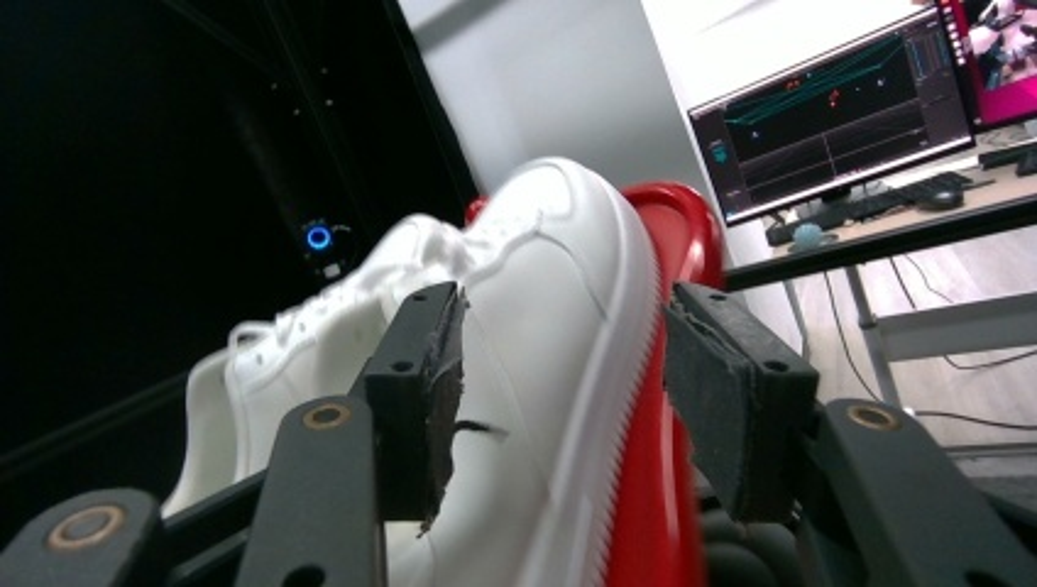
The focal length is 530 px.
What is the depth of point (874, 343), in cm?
151.3
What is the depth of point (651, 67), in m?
1.539
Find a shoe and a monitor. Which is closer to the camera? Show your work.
Shoe: at (558, 284), depth ≈ 21.8 cm
Monitor: at (852, 116), depth ≈ 139.5 cm
Depths: 21.8 < 139.5
Closer: shoe
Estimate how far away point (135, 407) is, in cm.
102.0
